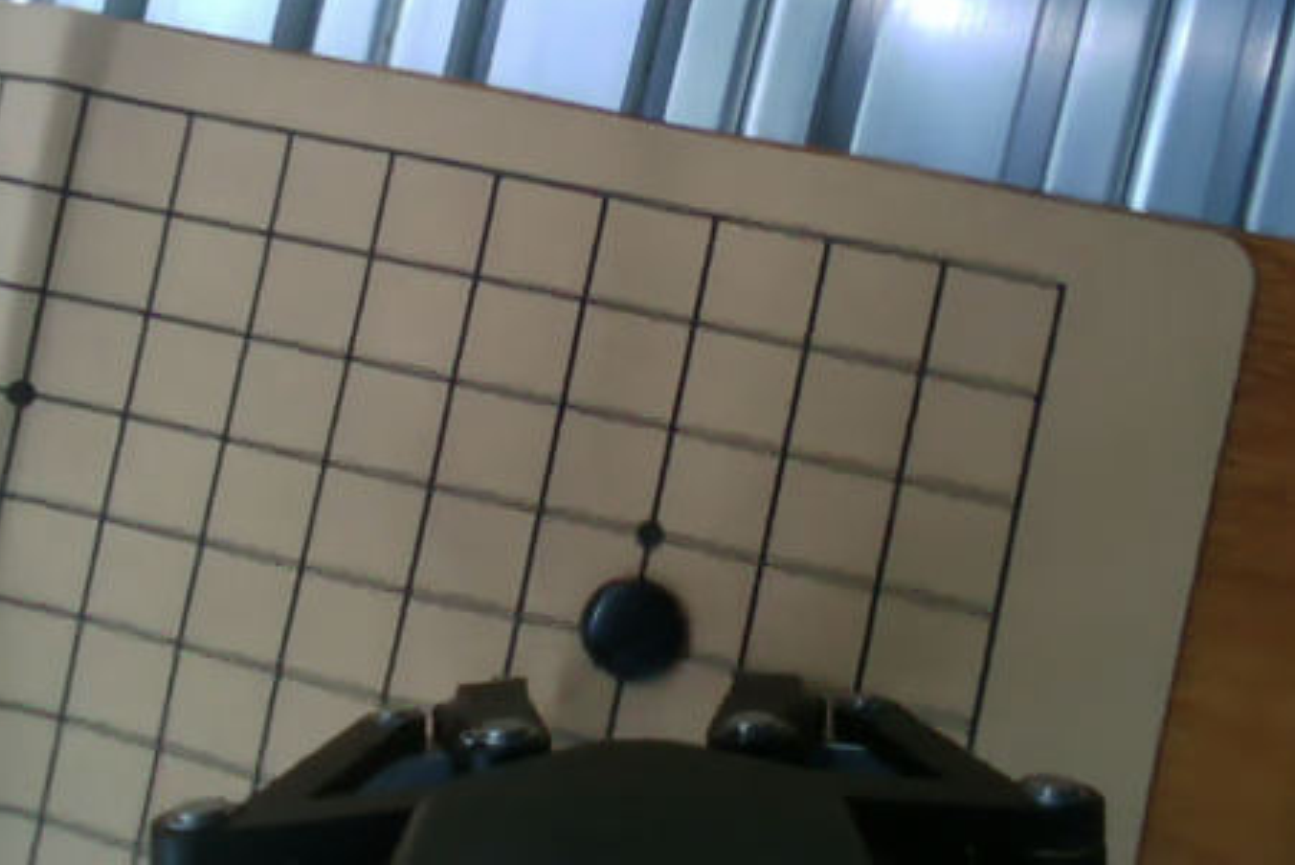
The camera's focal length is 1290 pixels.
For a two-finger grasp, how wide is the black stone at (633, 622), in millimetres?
Close to 22 millimetres.

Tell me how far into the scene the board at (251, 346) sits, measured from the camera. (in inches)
Maybe 11.1 inches.

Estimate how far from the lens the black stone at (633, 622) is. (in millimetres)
Depth: 268 millimetres.

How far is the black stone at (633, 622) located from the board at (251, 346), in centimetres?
Somewhere around 10.2 centimetres.

